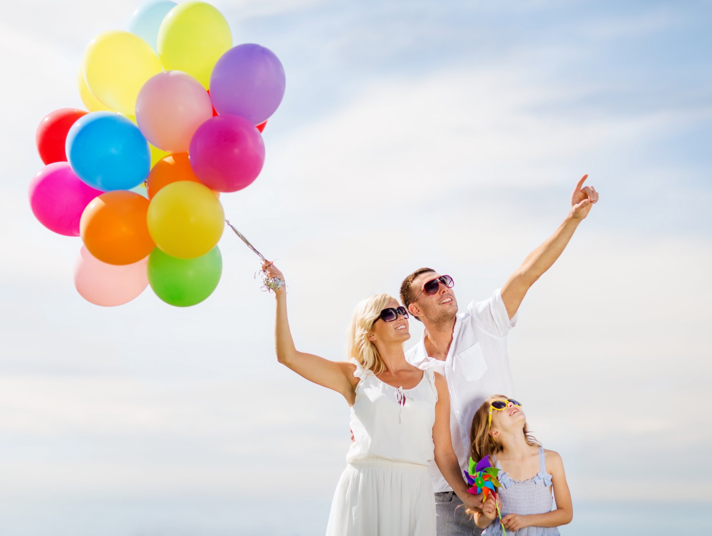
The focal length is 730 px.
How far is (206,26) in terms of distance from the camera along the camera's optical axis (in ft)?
13.1

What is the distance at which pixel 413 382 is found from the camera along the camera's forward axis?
4.23 metres

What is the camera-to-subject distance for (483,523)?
425cm

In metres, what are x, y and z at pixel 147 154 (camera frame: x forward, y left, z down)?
(3.93, 1.12, -0.61)

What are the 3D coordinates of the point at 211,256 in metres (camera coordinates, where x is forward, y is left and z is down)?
(3.99, 0.78, -0.06)

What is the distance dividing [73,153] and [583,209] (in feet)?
9.80

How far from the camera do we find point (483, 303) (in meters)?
4.82

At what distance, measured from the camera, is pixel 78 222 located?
13.3 ft

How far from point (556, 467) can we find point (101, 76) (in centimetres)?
345

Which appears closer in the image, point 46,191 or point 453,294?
point 46,191

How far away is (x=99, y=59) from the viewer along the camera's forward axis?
399 cm

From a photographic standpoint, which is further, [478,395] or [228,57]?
[478,395]

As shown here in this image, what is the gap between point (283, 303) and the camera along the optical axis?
13.3 feet

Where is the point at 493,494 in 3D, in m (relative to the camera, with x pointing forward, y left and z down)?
(4.23, -0.79, 1.30)

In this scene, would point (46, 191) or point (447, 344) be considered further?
point (447, 344)

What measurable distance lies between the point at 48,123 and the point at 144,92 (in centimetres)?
83

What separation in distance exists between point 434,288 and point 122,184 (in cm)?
214

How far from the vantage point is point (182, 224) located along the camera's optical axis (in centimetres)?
362

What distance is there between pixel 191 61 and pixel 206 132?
53 cm

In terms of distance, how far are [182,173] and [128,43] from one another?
0.82 metres

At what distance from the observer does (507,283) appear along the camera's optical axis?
4.69m
